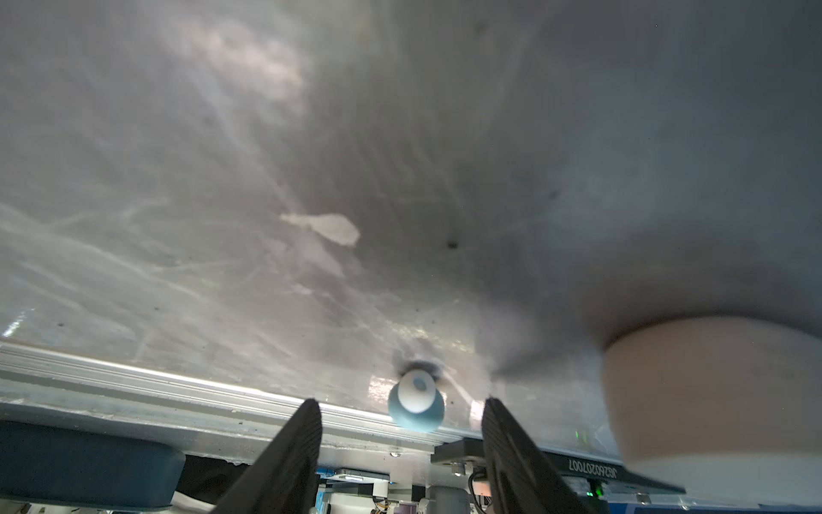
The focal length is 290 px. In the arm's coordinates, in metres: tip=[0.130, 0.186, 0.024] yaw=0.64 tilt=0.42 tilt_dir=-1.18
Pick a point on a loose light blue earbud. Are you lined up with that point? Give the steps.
Loose light blue earbud: at (416, 403)
Spot straight below the gripper: (399, 406)
Error right in the image: about 0.006 m
Error up in the image: about 0.003 m
Image right, in the arm's axes = (cos(yaw), sin(yaw)) = (cos(0.64), sin(0.64)) = (0.802, 0.597)
Image up, in the arm's axes = (-sin(yaw), cos(yaw)) = (-0.597, 0.802)
Move = error right * image right + error up * image up = 0.006 * (0.802, 0.597) + 0.003 * (-0.597, 0.802) = (0.003, 0.006) m
New position = tip + move = (0.130, 0.186) + (0.003, 0.006) = (0.133, 0.192) m
Length of the move = sqrt(0.003^2 + 0.006^2) = 0.007 m
Lined up (within 0.02 m)? 0.007 < 0.02, so yes
